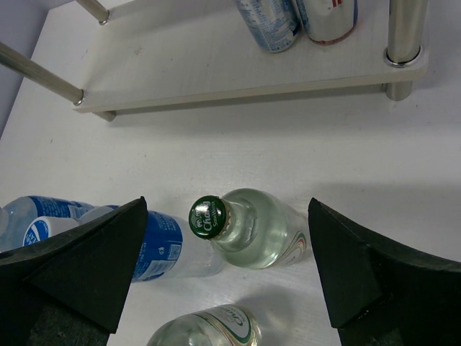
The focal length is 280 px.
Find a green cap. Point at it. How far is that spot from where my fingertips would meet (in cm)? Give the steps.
Where the fingertips would meet: pixel (226, 206), depth ≈ 14.9 cm
Green cap: pixel (207, 215), depth ≈ 17.4 cm
Forward = object depth - fingertip depth = 17.4 - 14.9 = 2.5 cm
Right of the fingertips ≈ -1.3 cm
Down from the fingertips ≈ 0.9 cm
Distance = √(forward² + right² + down²) = √(2.5² + (-1.3)² + 0.9²) = 3.0 cm
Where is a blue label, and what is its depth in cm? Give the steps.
Pixel: (162, 244)
Opposite edges: (153, 278), (168, 216)
Span in the image = √((168 - 153)² + (278 - 216)²) = 64 px
Actual span ≈ 5.4 cm
Depth = focal length · actual span / span in the image = 280 · 5.4 / 64 = 23.6 cm
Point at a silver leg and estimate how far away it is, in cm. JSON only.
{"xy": [407, 14], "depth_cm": 19.9}
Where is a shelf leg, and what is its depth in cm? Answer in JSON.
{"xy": [11, 59], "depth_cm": 37.0}
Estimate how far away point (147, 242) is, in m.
0.22
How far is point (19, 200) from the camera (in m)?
0.27
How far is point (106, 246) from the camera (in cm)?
10.5
